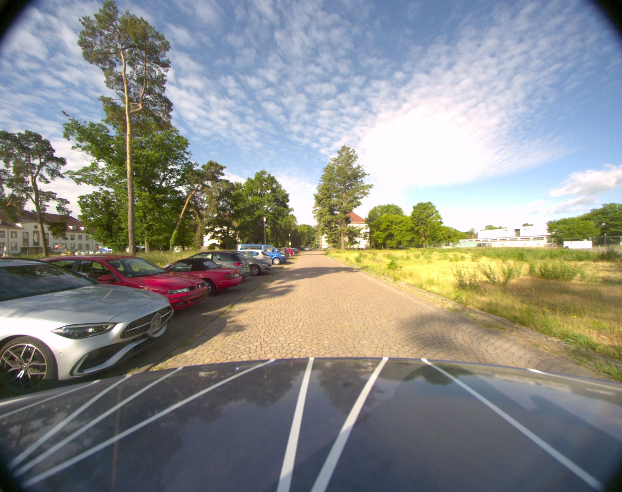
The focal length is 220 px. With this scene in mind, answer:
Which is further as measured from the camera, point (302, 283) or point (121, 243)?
point (121, 243)

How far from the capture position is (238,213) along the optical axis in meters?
57.9

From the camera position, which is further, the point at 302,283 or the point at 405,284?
the point at 302,283

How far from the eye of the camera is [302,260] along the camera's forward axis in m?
27.4

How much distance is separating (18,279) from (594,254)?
23678mm

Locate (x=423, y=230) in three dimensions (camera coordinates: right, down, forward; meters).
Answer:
(25.56, -4.15, 50.18)

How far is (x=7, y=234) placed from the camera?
69.6m

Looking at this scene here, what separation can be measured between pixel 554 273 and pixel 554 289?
1074 millimetres

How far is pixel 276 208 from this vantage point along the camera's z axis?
67952mm

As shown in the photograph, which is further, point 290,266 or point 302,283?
point 290,266

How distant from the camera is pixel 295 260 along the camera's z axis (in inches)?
1121

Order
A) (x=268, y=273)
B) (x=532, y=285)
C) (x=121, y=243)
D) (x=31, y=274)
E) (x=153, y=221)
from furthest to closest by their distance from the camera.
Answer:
(x=121, y=243), (x=153, y=221), (x=268, y=273), (x=532, y=285), (x=31, y=274)

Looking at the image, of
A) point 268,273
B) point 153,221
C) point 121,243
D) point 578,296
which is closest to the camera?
point 578,296

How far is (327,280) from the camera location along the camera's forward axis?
11.0 m

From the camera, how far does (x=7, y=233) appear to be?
69.5 m

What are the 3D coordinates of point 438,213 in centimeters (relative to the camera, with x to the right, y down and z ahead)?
(2879, -800, 4967)

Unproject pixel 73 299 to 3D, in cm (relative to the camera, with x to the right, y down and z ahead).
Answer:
(-375, 80, 343)

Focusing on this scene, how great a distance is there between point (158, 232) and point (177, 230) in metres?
8.20

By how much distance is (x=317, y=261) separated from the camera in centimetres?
2372

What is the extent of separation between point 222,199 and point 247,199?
5980 millimetres

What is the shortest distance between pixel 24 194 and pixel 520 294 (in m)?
63.5

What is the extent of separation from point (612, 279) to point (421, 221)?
45.9 metres

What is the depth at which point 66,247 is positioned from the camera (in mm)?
78244
